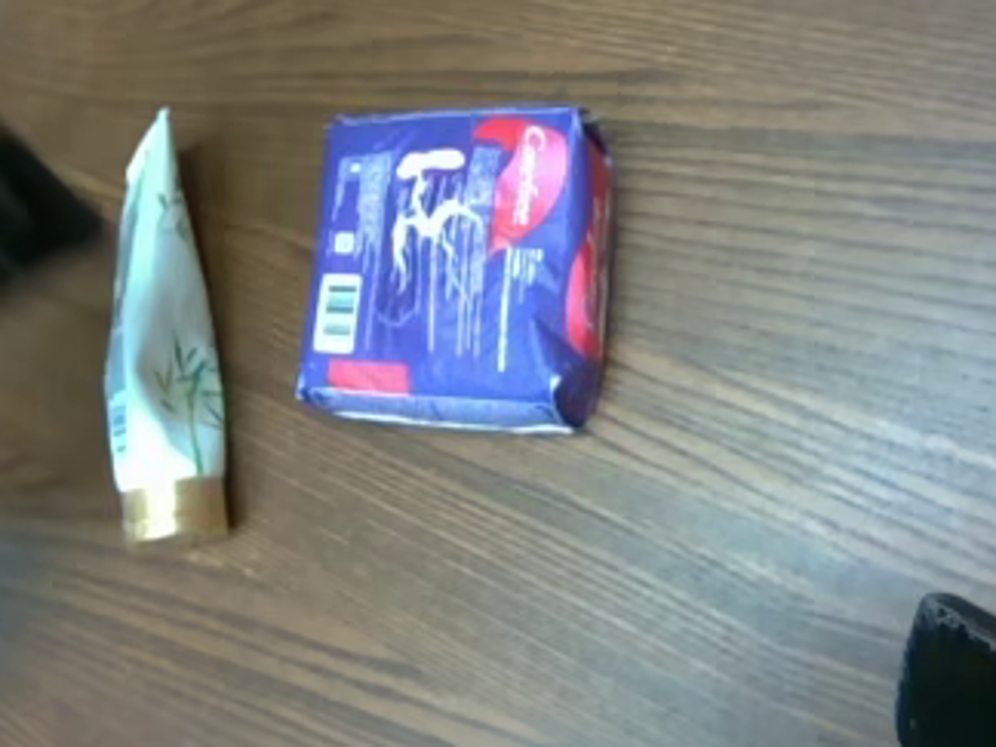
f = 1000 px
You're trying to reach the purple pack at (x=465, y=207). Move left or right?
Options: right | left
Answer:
right
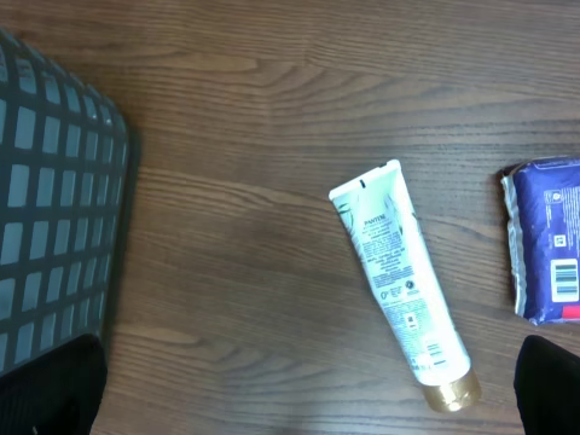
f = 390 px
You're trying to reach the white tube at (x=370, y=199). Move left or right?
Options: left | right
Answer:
right
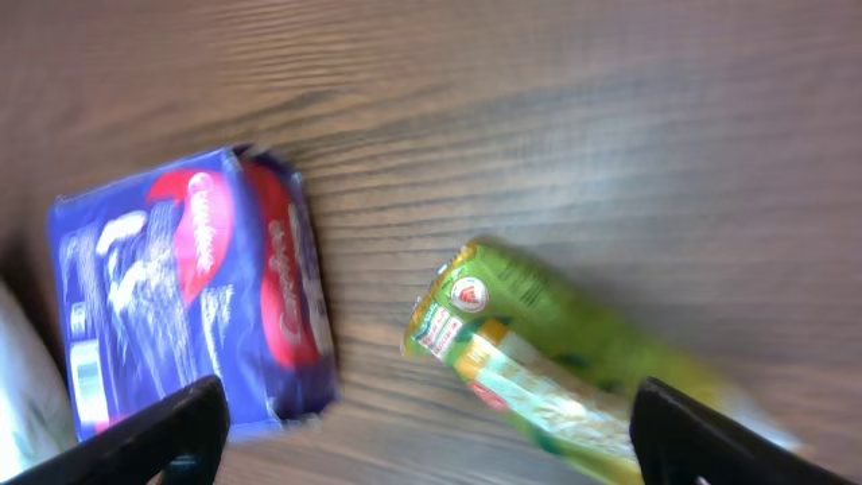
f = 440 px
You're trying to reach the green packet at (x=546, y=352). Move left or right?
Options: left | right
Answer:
right
